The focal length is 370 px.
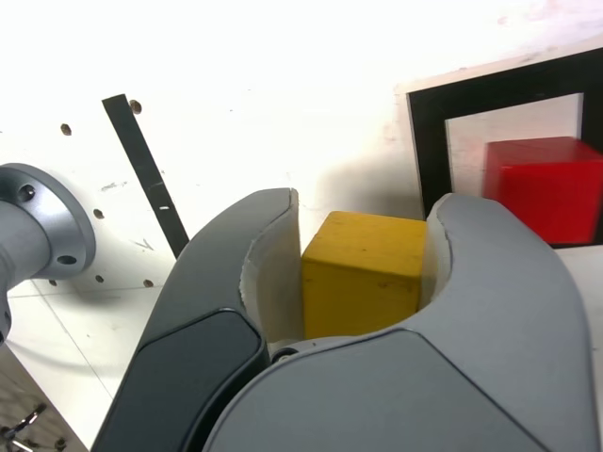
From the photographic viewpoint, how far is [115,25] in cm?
21.8

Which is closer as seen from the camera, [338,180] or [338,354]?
[338,354]

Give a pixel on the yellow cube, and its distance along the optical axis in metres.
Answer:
(363, 271), 0.120 metres

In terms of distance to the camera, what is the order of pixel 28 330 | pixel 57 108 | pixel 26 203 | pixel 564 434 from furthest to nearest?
pixel 28 330
pixel 26 203
pixel 57 108
pixel 564 434

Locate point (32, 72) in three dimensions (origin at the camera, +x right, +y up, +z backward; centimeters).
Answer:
(-18.0, 10.4, -24.6)

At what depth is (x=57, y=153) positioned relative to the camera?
0.273 m

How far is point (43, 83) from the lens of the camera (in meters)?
0.248

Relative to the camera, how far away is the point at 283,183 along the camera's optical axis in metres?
0.239

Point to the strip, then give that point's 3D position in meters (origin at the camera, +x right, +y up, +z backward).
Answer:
[142,169], at (-0.111, 0.040, -0.261)

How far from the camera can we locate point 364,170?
222 millimetres

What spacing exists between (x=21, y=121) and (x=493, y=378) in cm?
33.1

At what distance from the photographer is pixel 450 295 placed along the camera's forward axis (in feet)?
0.226

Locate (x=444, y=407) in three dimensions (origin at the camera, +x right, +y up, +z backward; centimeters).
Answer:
(2.1, -2.5, -5.1)

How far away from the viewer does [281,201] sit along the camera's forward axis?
0.355 feet

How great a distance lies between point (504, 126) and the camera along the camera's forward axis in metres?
0.192

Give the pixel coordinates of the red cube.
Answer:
(546, 186)

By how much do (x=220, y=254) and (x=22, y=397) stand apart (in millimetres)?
2570

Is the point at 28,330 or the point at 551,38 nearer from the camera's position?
the point at 551,38

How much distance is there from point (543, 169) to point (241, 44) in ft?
0.544

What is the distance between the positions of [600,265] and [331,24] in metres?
0.206
